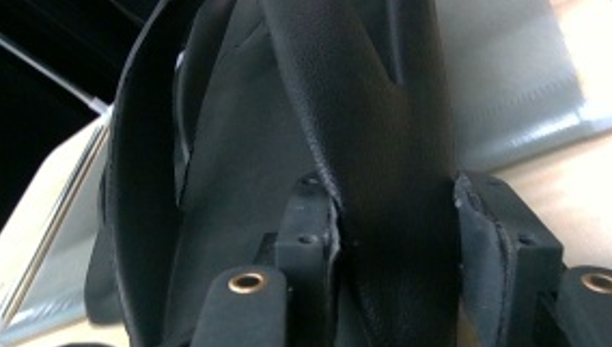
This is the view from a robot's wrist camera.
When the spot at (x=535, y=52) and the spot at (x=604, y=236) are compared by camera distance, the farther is the spot at (x=535, y=52).
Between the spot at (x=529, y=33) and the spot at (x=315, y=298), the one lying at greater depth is the spot at (x=529, y=33).
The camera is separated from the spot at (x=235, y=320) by 6 cm.
